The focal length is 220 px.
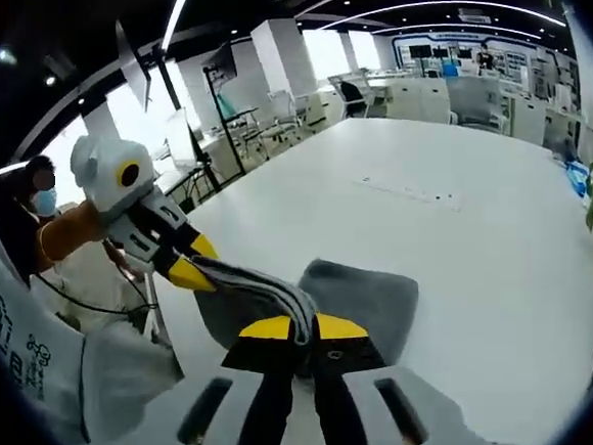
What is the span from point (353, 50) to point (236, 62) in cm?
338.7

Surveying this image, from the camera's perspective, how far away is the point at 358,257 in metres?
0.36

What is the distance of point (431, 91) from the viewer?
5.747ft

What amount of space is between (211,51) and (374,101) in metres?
4.05

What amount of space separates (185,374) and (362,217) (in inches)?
17.90

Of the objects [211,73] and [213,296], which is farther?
[211,73]

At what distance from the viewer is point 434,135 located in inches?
26.00

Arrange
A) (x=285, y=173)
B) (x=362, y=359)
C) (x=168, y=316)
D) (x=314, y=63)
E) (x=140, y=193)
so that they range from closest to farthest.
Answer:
(x=362, y=359), (x=140, y=193), (x=168, y=316), (x=285, y=173), (x=314, y=63)

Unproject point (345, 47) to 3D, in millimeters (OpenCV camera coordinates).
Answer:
(1377, -4992, 4575)

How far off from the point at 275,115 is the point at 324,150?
112.85 inches

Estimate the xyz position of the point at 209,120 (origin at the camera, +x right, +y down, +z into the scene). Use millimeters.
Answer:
(-1971, -2290, 4199)

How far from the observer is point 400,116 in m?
2.31

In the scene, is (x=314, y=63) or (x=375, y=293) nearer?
(x=375, y=293)

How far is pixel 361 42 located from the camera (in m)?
4.59

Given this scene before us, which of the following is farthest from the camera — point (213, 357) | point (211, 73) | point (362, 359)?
point (211, 73)

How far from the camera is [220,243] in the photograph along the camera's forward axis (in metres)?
0.52

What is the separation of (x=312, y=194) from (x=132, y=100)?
4.81 metres

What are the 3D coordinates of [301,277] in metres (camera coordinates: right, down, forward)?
(0.008, 0.095, 0.363)

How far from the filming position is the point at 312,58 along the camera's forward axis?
421.5cm

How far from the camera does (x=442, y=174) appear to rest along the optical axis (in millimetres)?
463

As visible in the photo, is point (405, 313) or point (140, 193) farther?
point (405, 313)

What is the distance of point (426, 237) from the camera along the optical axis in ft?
1.11

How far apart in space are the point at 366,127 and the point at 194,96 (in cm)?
455.7
